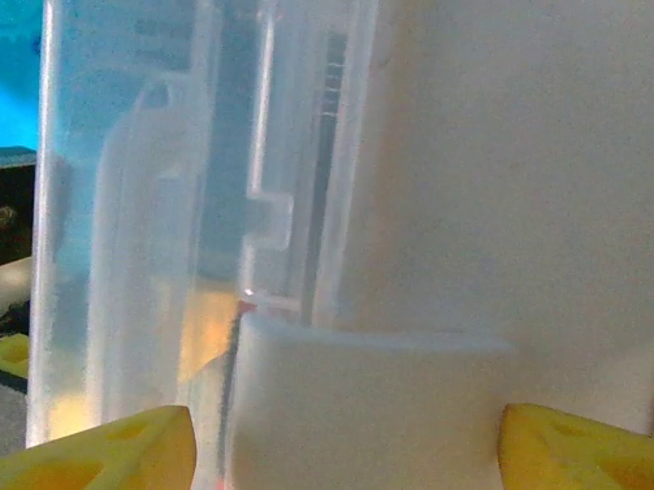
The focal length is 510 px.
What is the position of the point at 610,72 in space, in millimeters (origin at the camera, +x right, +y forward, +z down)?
(54, 94, -33)

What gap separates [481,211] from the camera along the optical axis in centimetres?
9.3

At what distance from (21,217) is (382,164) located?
0.548 ft

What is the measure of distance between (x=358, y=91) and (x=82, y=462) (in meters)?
0.071

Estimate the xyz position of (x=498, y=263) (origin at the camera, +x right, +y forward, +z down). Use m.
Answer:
(0.032, 0.095, 0.003)

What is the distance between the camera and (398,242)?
9.2 cm

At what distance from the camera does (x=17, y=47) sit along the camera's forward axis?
0.700m

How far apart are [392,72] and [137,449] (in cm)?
7.2

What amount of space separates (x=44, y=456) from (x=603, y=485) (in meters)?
0.074

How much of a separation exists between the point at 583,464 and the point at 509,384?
0.087 ft

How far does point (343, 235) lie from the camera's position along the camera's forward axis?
0.296 feet

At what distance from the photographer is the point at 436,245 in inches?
3.68

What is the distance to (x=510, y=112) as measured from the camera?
3.62 inches

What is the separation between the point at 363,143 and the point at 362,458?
0.054 m

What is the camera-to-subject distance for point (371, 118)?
88 mm

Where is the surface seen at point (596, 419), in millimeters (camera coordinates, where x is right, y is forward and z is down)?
(56, 105, 36)

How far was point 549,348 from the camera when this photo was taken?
98 mm

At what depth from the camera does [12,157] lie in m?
0.193
